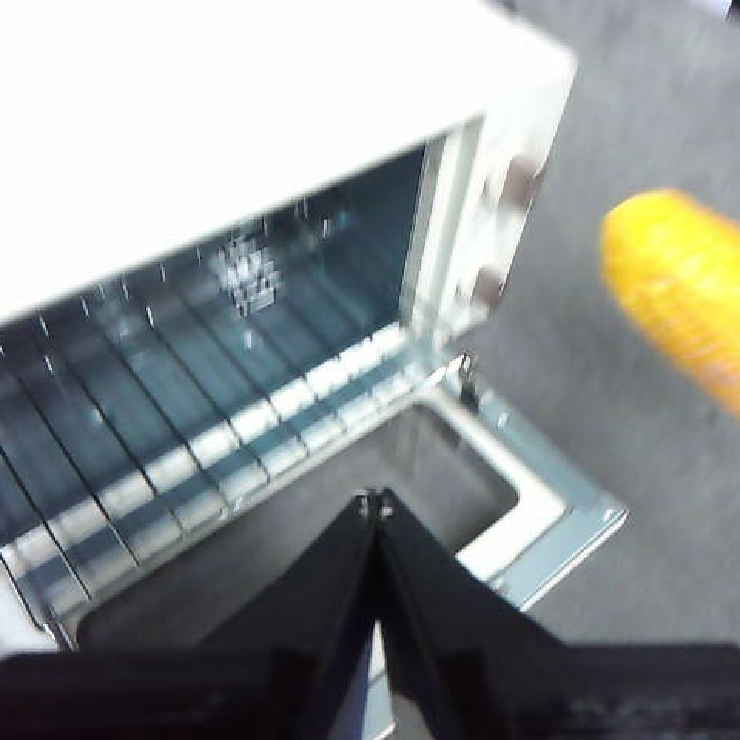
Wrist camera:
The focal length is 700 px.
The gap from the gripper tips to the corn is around 15.5cm.
